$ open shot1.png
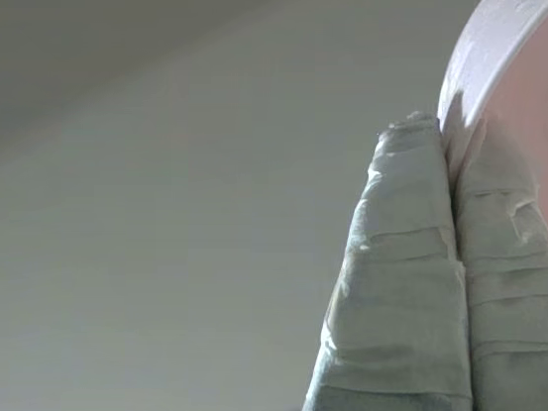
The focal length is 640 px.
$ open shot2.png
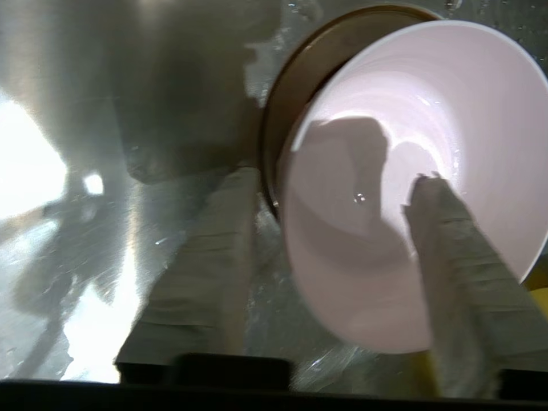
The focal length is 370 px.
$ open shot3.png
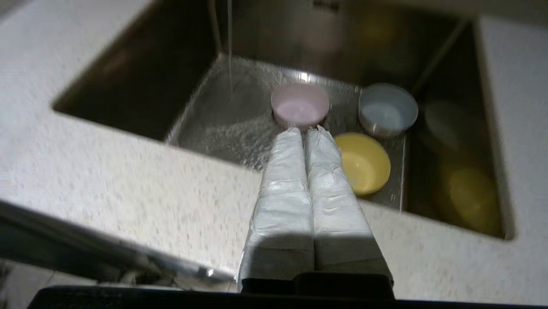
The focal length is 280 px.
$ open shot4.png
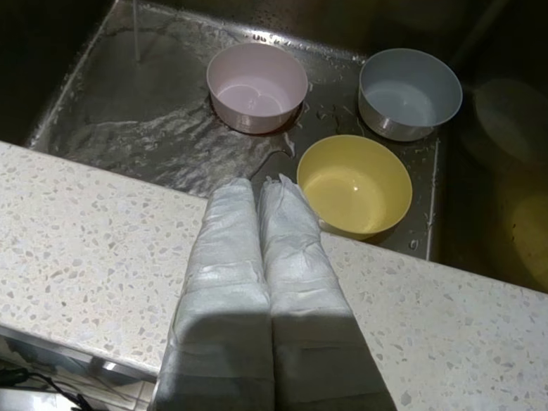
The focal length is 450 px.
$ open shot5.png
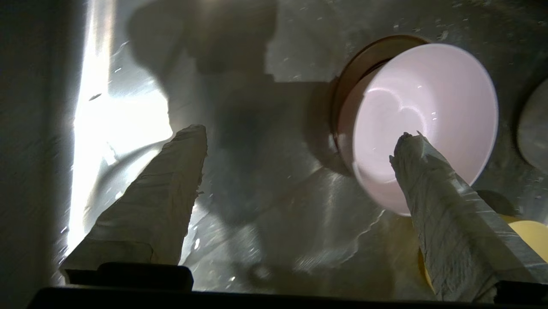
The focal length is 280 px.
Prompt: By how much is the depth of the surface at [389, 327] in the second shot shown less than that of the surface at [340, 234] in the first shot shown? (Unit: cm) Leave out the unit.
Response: 37.9

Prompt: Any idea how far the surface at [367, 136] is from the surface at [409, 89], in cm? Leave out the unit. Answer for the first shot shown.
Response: 5.3

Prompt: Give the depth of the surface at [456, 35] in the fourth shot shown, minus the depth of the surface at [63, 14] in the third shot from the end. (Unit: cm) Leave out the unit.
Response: 14.9

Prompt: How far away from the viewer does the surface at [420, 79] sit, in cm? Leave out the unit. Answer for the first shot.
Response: 51.2

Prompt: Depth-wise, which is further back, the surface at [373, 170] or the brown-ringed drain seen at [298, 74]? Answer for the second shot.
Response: surface at [373, 170]

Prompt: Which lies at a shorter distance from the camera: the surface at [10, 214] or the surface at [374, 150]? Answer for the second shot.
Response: surface at [10, 214]

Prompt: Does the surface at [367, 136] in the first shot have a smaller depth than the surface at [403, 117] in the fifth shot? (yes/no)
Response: No

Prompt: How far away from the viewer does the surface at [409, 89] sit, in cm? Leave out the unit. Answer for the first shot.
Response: 51.3

